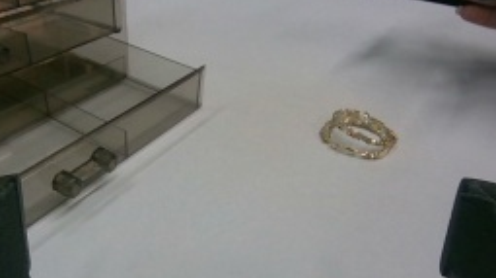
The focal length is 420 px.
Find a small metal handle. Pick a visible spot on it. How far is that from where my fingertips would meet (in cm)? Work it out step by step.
Where the fingertips would meet: at (230, 203), depth ≈ 11.4 cm
Small metal handle: at (69, 181), depth ≈ 20.3 cm
Forward = object depth - fingertip depth = 20.3 - 11.4 = 8.9 cm
Right of the fingertips ≈ -7.0 cm
Down from the fingertips ≈ -0.4 cm
Straight-line distance = √(forward² + right² + down²) = √(8.9² + (-7.0)² + (-0.4)²) = 11.3 cm
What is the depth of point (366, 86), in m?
0.340
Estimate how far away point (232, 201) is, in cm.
22.3
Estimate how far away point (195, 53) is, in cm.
37.4
